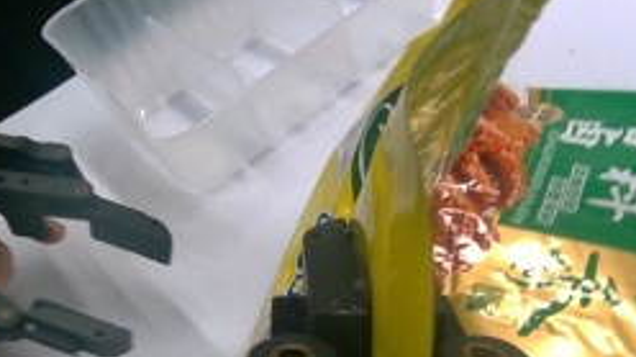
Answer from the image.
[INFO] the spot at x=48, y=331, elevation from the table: 66 millimetres.
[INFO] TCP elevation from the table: 129 millimetres.
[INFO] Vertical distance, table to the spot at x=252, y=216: 0 millimetres.
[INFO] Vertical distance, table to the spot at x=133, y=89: 24 millimetres.
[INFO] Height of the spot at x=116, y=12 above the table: 74 millimetres.
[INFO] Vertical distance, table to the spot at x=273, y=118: 22 millimetres.
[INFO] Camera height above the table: 216 millimetres.
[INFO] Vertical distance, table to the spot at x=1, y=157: 99 millimetres.
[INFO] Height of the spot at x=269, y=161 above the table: 0 millimetres.
